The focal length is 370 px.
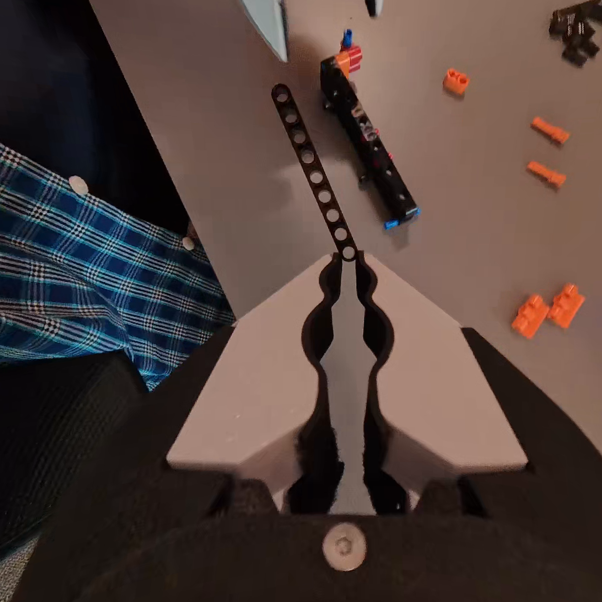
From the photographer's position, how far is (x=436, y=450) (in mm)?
64

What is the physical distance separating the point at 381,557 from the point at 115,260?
24.5 centimetres

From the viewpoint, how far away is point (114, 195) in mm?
258

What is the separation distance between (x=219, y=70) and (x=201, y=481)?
0.246m

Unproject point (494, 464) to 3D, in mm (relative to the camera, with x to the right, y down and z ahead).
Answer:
(34, 28, 60)

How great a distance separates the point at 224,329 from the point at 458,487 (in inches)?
2.50

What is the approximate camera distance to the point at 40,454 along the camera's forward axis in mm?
205

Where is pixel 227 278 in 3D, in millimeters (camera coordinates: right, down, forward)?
(-41, -14, 224)

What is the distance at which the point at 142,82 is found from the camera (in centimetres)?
23.6

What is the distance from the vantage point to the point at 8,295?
191 mm

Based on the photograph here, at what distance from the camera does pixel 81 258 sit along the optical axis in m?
0.235

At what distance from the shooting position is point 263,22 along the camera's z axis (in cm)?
15.8

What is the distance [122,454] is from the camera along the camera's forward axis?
70 mm

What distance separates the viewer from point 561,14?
226 millimetres

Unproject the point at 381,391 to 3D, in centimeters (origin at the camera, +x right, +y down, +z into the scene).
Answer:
(1.7, 1.9, 7.6)
